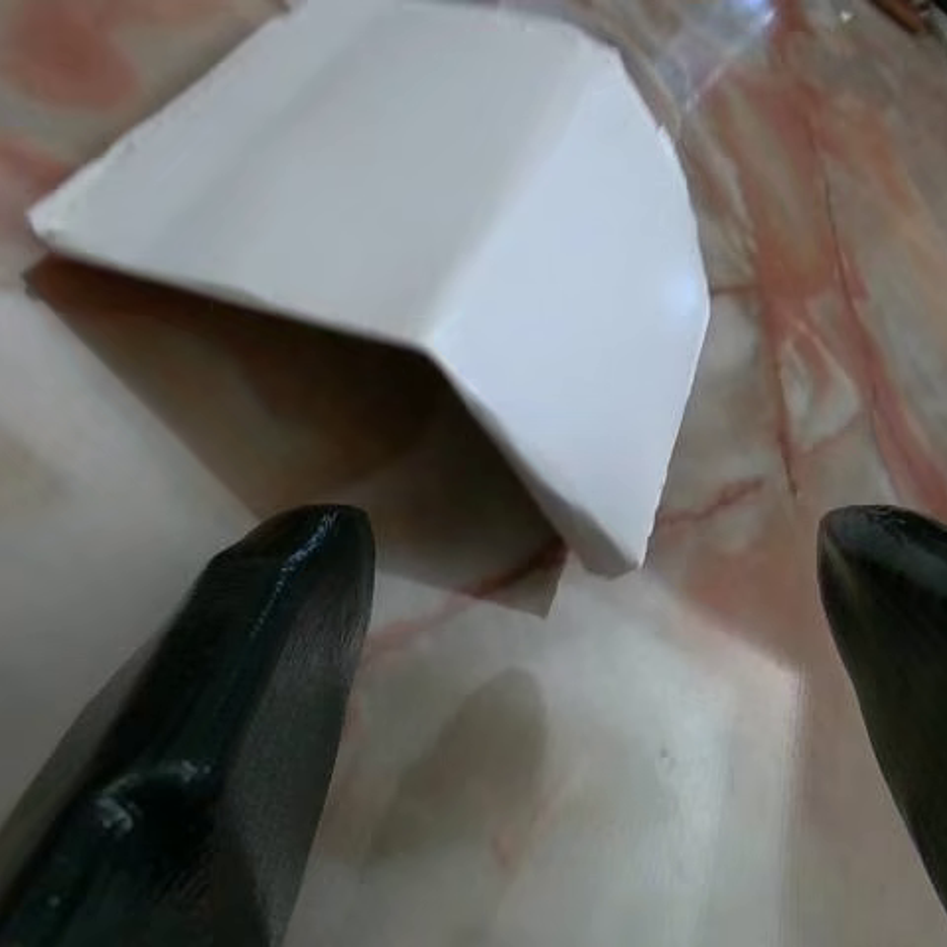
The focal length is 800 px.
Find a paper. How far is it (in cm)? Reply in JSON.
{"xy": [433, 219], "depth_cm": 11.7}
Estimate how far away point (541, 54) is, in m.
0.144
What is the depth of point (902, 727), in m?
0.079
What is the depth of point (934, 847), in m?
0.075
